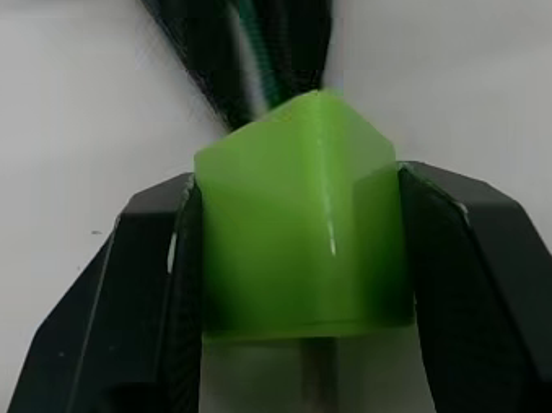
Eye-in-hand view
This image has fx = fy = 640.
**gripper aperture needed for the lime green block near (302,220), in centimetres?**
2.7 centimetres

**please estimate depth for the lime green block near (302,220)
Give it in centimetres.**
7.9 centimetres

